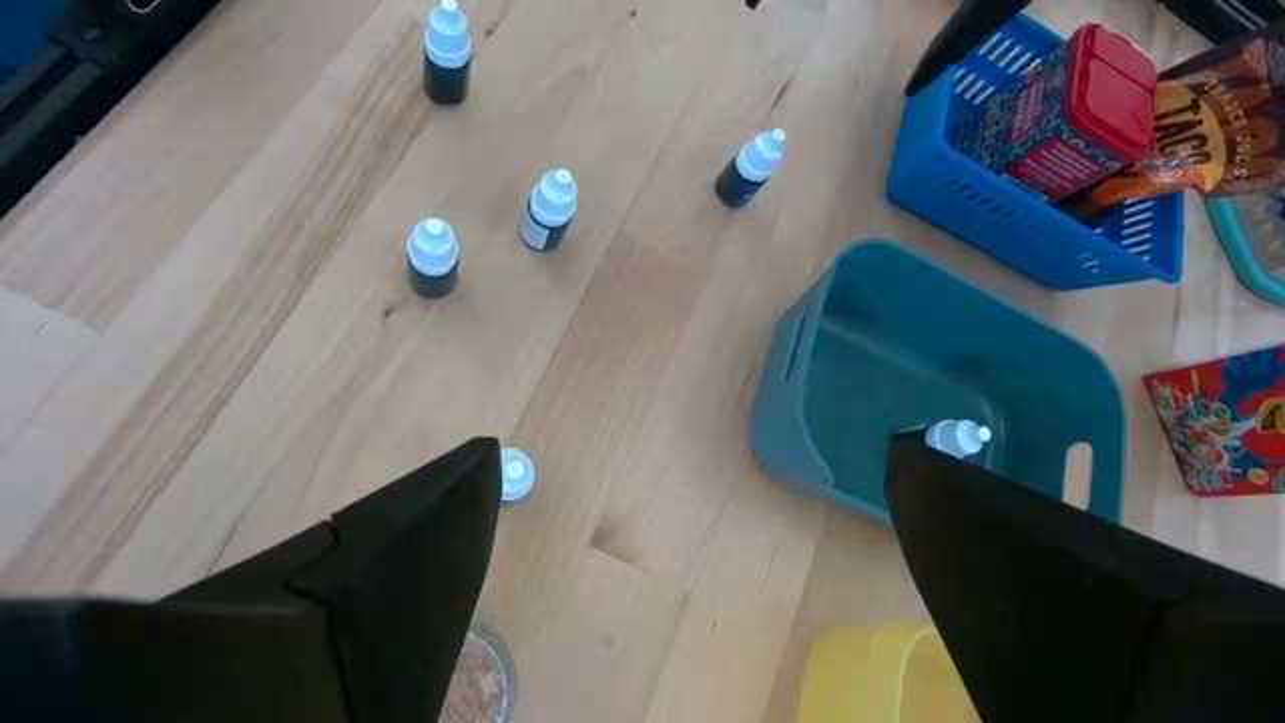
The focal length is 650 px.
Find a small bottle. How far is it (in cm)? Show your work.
Pixel: (747, 171)
Opposite edges: (723, 202), (781, 130)
Span in pixels = √((781 - 723)² + (202 - 130)²) = 92 px
Real span ≈ 4.4 cm
Depth = focal length · real span / span in pixels = 650 · 4.4 / 92 = 31.1 cm
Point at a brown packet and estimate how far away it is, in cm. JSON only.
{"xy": [1215, 157], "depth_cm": 31.4}
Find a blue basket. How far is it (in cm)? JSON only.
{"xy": [1077, 258], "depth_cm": 33.0}
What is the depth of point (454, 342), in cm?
26.1
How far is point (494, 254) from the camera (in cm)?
27.6
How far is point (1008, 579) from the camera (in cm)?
7.7
